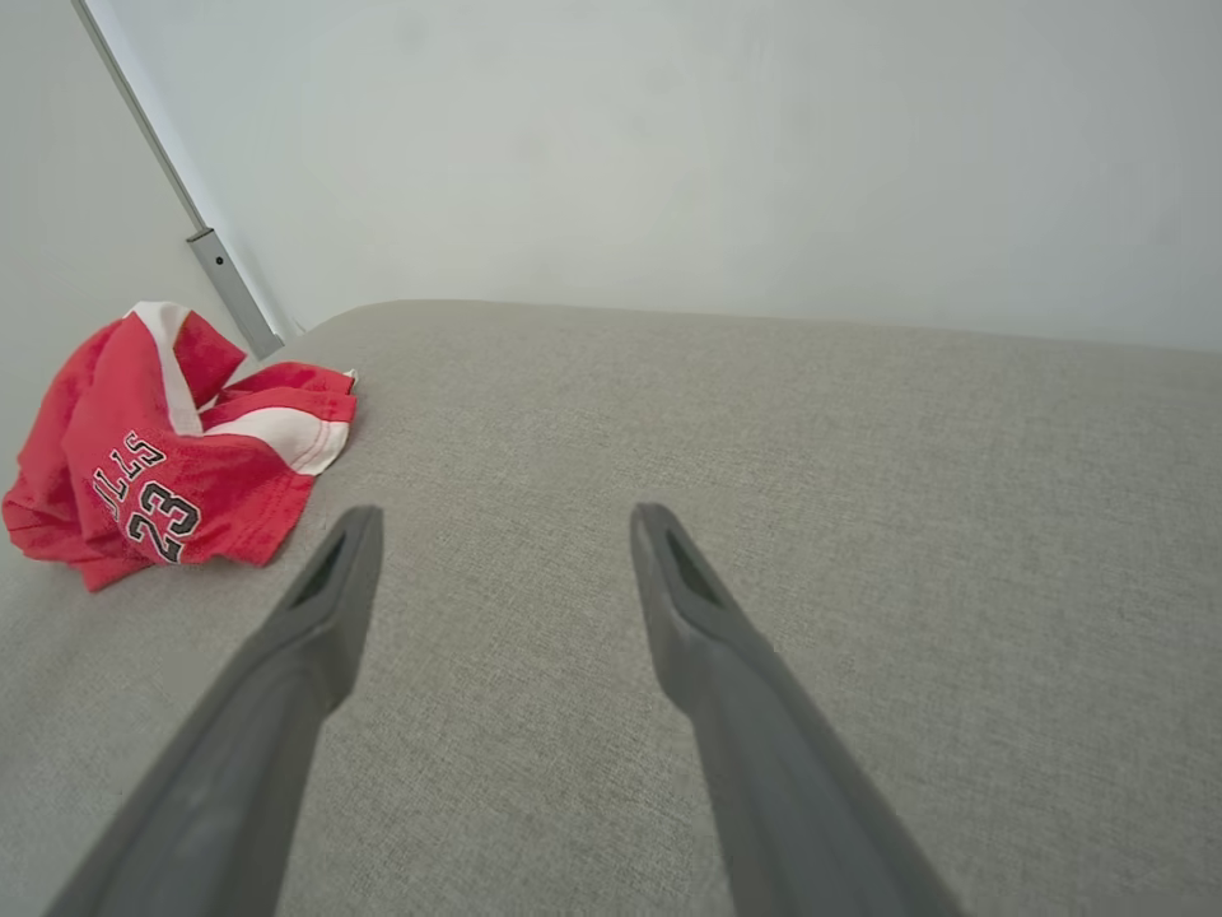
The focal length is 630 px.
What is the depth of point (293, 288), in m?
0.974
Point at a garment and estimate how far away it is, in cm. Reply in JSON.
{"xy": [173, 460], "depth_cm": 29.9}
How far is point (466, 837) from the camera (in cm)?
19.2
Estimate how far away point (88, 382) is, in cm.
34.5
